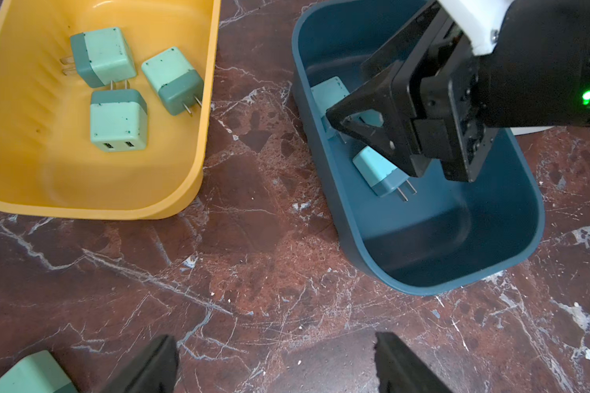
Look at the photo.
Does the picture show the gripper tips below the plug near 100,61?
Yes

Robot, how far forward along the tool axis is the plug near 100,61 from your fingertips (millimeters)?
206 millimeters

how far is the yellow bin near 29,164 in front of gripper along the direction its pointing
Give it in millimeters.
149 millimeters

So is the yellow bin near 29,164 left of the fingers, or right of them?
Left

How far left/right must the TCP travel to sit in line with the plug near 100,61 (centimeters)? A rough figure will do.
Left 16 centimeters

